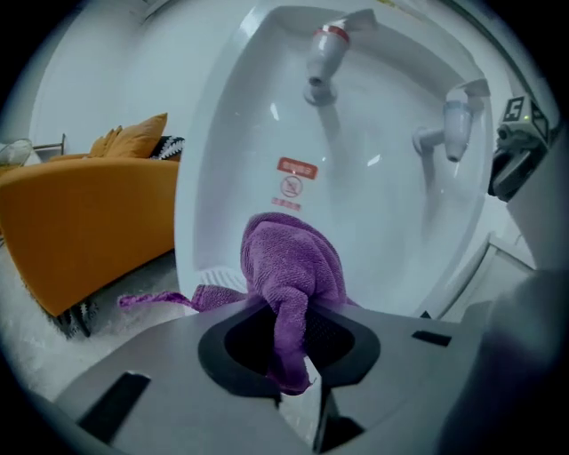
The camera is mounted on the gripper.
For this image, determine the depth of the point at (239, 308). (in inches) A rough figure will do. Answer: 3
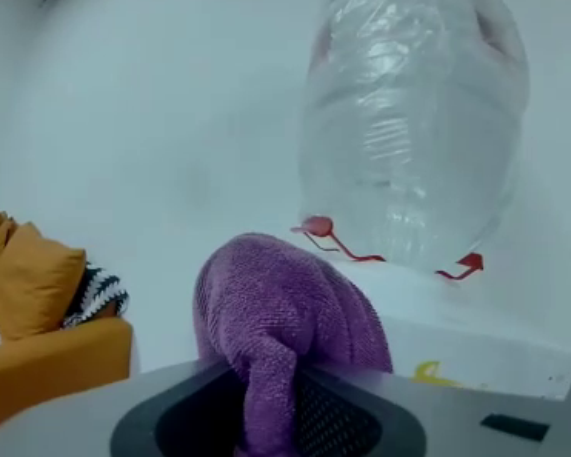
For this image, determine the depth of the point at (299, 265). (in inches) A rough figure will do. Answer: 4
